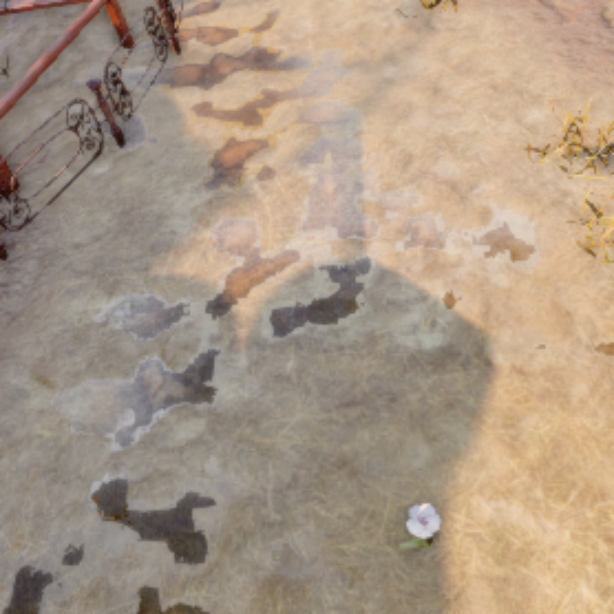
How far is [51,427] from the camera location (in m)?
6.17

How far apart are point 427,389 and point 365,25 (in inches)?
216

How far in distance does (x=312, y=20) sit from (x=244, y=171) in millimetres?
3046

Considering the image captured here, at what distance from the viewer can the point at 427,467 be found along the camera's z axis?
17.7 ft

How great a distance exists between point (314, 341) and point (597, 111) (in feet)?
13.0

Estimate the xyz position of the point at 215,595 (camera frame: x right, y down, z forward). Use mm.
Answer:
(-630, 1923, 5132)

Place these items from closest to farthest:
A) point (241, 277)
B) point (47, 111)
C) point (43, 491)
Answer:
point (43, 491) → point (241, 277) → point (47, 111)

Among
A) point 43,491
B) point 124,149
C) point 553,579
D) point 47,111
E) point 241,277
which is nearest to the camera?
point 553,579

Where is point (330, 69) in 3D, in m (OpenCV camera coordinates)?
(0.30, -3.09, 8.79)

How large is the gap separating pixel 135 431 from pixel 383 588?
7.66 feet

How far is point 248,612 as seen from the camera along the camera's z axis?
16.5ft

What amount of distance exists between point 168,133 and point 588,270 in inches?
201

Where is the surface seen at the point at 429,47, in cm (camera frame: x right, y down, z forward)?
(154, -329, 855)

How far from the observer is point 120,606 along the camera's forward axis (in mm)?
5201

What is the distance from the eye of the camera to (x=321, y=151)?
7.75 metres

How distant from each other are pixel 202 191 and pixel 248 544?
12.8 ft

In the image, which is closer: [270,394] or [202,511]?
[202,511]

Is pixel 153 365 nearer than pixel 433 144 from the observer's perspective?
Yes

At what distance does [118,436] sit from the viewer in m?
6.02

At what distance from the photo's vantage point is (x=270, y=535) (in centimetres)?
531

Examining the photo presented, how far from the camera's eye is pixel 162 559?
17.5 ft

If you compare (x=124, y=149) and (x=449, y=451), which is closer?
(x=449, y=451)

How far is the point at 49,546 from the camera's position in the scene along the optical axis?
5544 millimetres
